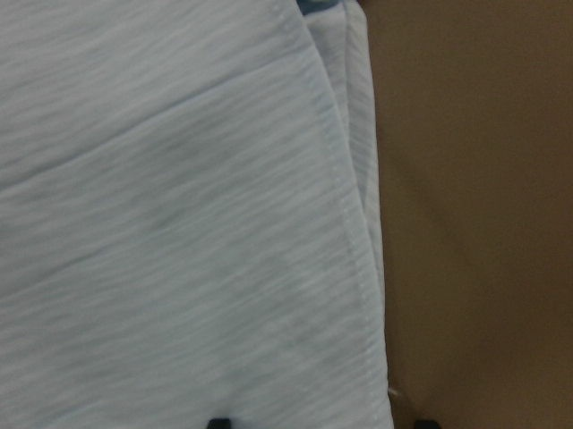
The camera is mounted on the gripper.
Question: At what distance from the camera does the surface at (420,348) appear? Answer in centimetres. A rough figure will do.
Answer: About 14 cm

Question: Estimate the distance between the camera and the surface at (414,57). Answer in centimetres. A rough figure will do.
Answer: About 15 cm

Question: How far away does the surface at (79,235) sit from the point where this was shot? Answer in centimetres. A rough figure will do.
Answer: About 14 cm

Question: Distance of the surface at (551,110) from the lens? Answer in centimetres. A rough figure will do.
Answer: About 15 cm

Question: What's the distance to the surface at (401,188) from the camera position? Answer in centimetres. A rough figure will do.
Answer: About 15 cm

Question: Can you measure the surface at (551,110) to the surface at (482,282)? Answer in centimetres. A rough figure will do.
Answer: About 7 cm

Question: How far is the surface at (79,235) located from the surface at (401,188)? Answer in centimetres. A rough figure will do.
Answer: About 11 cm

